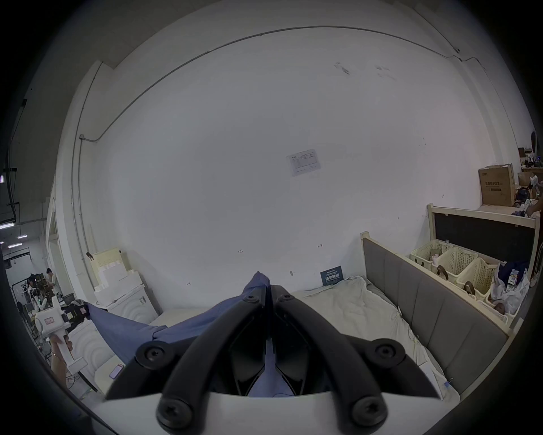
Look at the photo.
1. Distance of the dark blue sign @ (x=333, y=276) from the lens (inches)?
47.0 in
